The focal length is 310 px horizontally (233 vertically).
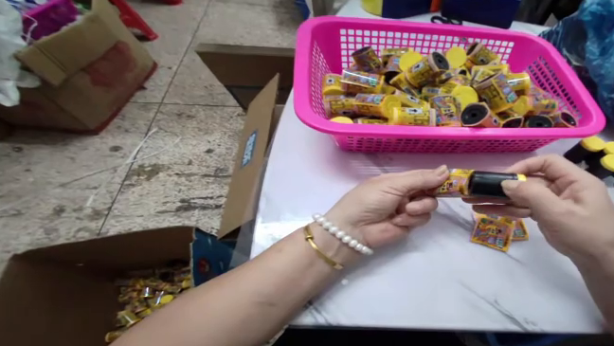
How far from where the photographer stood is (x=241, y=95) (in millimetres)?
1133

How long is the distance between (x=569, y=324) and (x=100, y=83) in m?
1.610

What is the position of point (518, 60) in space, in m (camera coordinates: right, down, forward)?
(0.311, -0.228, 0.415)

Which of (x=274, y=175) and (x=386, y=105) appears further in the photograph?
(x=274, y=175)

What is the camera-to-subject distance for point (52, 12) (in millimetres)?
1286

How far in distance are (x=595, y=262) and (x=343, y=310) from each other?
0.740ft

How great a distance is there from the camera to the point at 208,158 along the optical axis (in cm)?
135.3

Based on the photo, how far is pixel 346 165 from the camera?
0.384 m

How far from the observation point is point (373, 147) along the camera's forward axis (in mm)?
367

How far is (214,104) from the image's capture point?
5.114ft

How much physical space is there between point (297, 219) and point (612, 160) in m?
0.401

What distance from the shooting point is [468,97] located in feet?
1.014

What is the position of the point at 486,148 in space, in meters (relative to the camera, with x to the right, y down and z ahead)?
(0.222, -0.045, 0.347)

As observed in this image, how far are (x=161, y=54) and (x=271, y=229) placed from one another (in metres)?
1.758

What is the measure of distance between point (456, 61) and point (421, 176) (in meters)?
0.276

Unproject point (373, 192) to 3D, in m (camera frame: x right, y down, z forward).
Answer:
(0.055, 0.021, 0.252)

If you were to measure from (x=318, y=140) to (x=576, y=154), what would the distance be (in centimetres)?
36.6

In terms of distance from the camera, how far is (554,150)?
376mm

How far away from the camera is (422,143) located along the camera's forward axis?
0.345 metres
